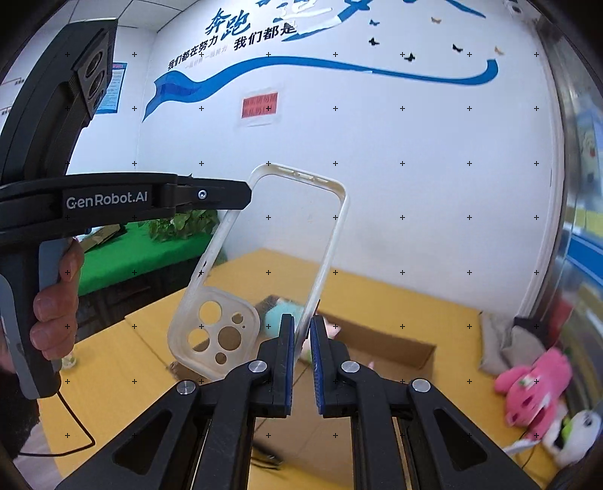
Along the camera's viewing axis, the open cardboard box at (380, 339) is 0.476 metres out.
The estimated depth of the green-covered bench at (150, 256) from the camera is 0.967 metres.
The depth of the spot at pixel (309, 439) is 0.303 metres.
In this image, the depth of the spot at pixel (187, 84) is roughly 1.078 metres.
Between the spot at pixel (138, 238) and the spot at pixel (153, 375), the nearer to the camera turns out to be the spot at pixel (153, 375).
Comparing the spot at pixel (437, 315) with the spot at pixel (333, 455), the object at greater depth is the spot at pixel (437, 315).
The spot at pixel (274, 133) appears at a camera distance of 0.936 metres.
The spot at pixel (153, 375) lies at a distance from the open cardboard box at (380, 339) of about 0.507 metres.
